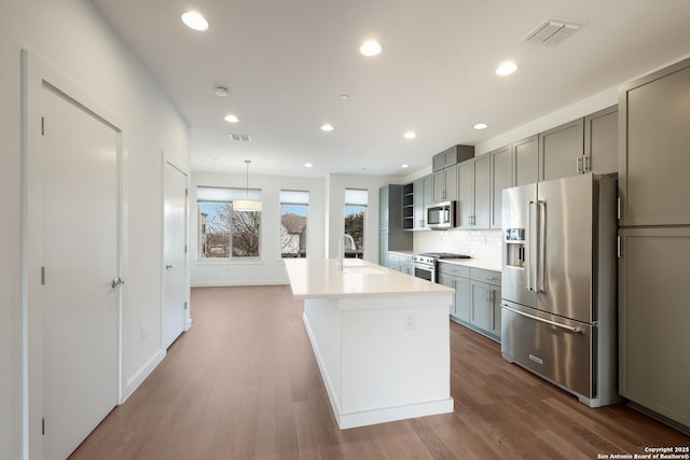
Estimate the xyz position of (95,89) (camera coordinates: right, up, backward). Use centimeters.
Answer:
(-163, 91, -197)

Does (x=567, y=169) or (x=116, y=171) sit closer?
(x=116, y=171)

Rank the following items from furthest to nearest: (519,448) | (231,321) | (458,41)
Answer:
(231,321) > (458,41) > (519,448)

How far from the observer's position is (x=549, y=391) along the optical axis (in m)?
2.52

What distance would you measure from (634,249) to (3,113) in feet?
12.3

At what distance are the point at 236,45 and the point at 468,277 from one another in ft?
12.0

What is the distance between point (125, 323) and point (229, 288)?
490cm

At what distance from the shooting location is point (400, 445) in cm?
185

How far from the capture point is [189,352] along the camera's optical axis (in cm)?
328

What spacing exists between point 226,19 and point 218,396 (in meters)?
2.75

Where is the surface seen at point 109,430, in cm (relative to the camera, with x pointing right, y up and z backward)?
(-155, -132, -198)

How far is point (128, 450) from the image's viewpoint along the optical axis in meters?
1.79

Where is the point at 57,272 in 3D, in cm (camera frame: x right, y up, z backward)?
(-155, -23, -163)

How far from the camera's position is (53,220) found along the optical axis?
1.58 metres

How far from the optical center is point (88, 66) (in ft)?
6.19

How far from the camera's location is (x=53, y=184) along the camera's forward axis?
1583 mm

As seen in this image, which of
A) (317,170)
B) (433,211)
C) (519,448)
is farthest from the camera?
(317,170)

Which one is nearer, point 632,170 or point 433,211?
point 632,170

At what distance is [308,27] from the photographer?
205 cm

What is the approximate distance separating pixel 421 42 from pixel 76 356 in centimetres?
304

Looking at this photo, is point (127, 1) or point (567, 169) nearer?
point (127, 1)

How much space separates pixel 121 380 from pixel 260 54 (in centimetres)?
272

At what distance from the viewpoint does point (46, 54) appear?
1.53 meters
